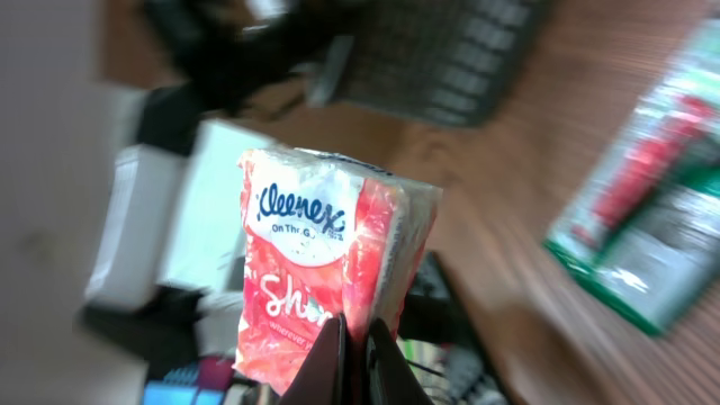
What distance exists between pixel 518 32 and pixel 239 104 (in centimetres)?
43.0

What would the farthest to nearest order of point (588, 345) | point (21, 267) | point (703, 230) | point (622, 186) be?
point (21, 267), point (588, 345), point (622, 186), point (703, 230)

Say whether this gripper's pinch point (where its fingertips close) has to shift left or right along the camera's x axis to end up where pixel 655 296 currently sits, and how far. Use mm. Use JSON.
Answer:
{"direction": "right", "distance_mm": 247}

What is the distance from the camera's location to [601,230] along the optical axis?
341 mm

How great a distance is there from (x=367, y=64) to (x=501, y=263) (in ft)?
1.101

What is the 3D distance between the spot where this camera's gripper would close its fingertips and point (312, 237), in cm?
2.8

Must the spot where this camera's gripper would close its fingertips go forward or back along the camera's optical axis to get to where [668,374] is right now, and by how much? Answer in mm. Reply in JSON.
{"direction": "forward", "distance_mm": 189}

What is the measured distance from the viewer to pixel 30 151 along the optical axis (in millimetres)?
2414

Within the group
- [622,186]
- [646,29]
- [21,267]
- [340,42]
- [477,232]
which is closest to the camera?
[622,186]

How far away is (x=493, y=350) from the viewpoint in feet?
1.507

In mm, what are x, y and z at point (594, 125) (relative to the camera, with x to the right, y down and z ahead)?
(270, -86, 410)

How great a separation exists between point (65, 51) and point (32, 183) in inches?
37.32

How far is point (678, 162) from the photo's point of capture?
29.5cm

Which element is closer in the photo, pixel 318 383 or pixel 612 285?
pixel 318 383

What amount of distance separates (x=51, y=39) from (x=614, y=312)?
3038mm

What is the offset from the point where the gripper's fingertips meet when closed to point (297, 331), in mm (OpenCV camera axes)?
(-17, 3, 13)

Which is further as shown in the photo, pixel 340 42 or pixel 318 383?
pixel 340 42

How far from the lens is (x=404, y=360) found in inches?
2.75

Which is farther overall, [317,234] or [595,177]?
[595,177]

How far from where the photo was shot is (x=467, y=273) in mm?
549

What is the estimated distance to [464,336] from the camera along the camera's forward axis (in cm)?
48.8

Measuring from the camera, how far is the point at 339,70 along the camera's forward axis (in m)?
0.524

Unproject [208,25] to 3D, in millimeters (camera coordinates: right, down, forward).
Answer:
(-145, -173, 355)

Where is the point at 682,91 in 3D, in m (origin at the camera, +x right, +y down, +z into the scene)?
(0.268, -0.090, 0.297)

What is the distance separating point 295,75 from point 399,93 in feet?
0.695

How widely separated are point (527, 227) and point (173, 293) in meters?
0.444

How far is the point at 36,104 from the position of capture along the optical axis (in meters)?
2.320
